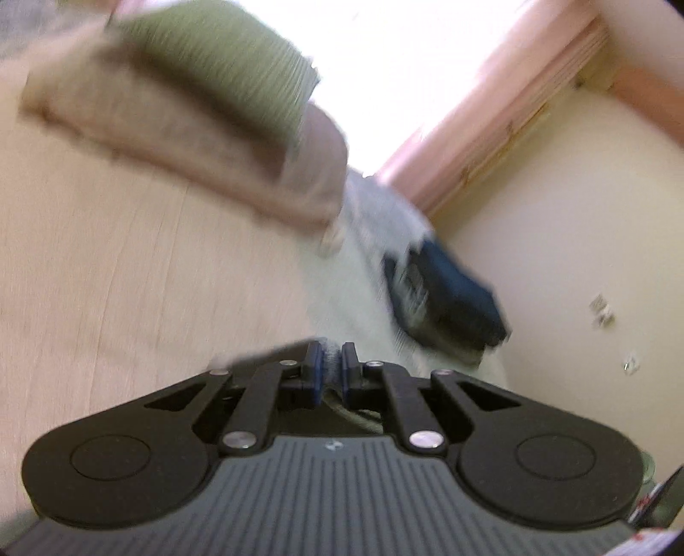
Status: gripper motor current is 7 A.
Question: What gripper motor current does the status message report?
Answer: The reported gripper motor current is 7 A.

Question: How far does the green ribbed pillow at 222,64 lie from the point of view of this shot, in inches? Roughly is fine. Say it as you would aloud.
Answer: seventeen inches

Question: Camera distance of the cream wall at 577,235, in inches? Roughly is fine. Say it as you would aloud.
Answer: sixty-three inches

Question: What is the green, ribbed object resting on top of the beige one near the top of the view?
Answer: It is a green pillow with a ribbed texture.

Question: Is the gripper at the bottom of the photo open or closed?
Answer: The gripper appears to be closed or very nearly closed, as its fingertips are almost touching.

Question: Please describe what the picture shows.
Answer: The picture shows a tilted view of a bed with a beige cover, green and beige pillows, and dark folded fabric near a cream wall, with a black gripper in the foreground.

